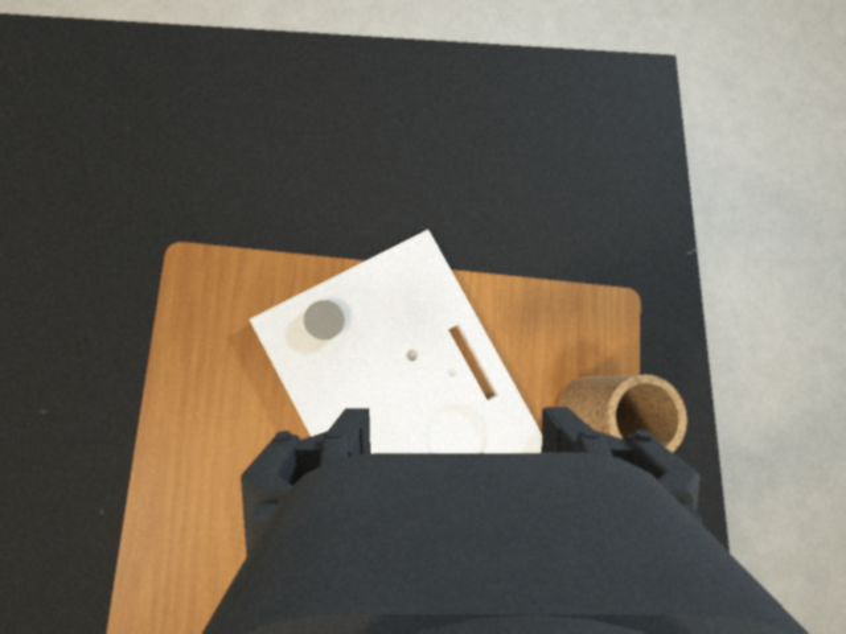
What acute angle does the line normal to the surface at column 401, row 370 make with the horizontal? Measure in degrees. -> 90 deg.
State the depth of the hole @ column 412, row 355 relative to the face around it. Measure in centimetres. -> 0.7 cm.
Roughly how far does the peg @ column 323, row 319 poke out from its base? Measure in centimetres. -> 0.7 cm.
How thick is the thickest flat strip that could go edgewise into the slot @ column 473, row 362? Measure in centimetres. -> 1.0 cm.
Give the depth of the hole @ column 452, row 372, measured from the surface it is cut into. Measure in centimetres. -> 0.3 cm.
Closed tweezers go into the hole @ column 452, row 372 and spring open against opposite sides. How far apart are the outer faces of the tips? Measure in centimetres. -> 0.7 cm.
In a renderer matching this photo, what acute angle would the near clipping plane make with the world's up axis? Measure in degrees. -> 80 deg.
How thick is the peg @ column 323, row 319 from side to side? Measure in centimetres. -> 2.7 cm.
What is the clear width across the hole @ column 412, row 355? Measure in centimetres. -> 0.9 cm.
